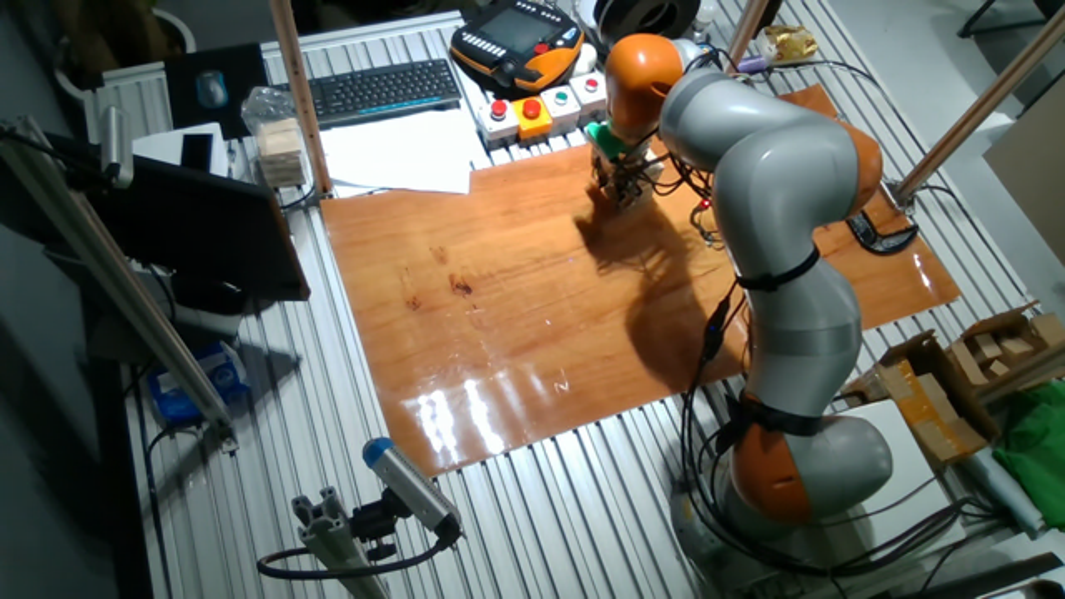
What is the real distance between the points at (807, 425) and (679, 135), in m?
0.43
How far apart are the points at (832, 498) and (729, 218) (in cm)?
37.8
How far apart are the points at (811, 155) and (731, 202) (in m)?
0.10
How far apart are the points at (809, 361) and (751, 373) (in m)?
0.09
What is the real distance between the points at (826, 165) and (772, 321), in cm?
20.1
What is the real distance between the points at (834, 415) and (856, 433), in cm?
3.6
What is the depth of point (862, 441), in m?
0.99
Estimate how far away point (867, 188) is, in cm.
91.7
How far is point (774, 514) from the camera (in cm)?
96.6
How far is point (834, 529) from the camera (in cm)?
98.5
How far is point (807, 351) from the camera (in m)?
0.93
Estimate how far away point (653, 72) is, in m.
1.17
